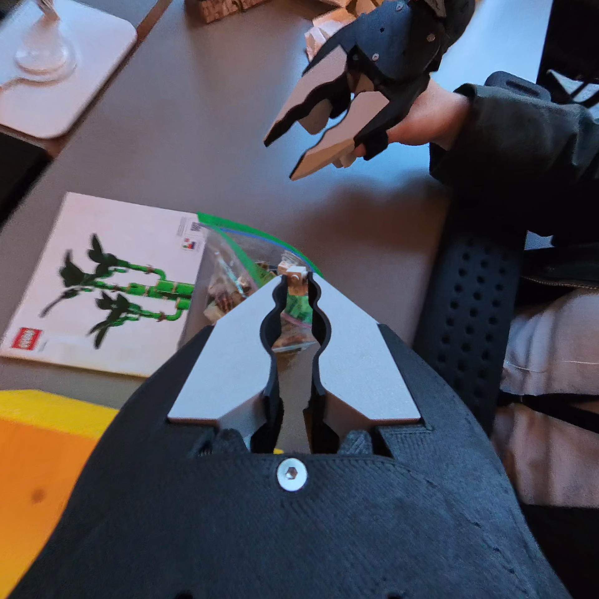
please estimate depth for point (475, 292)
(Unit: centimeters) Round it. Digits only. 30
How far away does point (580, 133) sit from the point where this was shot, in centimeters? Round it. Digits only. 26
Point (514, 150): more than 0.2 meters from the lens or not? yes
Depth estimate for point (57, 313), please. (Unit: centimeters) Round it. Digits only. 27
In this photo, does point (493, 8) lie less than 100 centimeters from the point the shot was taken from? yes
